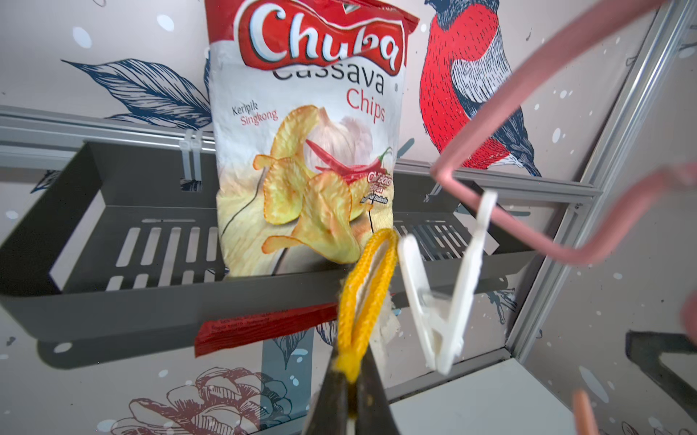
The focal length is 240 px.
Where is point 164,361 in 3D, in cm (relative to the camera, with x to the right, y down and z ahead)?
(-24.4, 18.7, 32.7)

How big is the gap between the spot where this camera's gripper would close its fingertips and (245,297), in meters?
0.072

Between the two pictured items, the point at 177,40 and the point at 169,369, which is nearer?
the point at 177,40

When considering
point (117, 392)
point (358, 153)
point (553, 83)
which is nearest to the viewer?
point (358, 153)

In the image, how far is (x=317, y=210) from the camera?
15.7 centimetres

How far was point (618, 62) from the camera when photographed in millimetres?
455

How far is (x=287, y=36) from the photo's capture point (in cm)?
17.2

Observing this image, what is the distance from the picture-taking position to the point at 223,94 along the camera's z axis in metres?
0.172

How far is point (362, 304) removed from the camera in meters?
0.091

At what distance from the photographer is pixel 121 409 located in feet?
1.049

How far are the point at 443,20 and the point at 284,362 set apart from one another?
0.530 m

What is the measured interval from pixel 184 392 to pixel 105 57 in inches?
15.46

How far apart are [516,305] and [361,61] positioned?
2.450 feet

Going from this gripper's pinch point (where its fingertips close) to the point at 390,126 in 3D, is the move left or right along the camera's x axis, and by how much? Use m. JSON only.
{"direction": "right", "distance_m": 0.036}

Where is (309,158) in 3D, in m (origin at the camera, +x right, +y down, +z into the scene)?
(-0.024, -0.033, 0.157)

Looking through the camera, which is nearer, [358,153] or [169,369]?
[358,153]

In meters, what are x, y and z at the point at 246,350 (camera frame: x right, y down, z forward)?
(-0.154, 0.198, 0.375)

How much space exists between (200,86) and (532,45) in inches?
18.56

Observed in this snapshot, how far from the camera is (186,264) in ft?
0.618

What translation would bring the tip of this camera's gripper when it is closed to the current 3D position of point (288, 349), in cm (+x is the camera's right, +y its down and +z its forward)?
(-9.8, 16.4, 31.2)

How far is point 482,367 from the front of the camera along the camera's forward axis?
0.596 m

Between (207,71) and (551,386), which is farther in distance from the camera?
(551,386)

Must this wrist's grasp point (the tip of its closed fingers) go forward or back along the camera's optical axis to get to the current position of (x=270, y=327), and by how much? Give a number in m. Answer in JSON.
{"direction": "forward", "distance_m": 0.070}

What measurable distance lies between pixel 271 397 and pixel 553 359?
66.9 cm

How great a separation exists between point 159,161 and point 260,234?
111 mm

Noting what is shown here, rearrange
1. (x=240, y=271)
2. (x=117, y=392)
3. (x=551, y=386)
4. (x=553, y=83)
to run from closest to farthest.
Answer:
(x=240, y=271) < (x=117, y=392) < (x=553, y=83) < (x=551, y=386)

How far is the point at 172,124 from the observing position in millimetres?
246
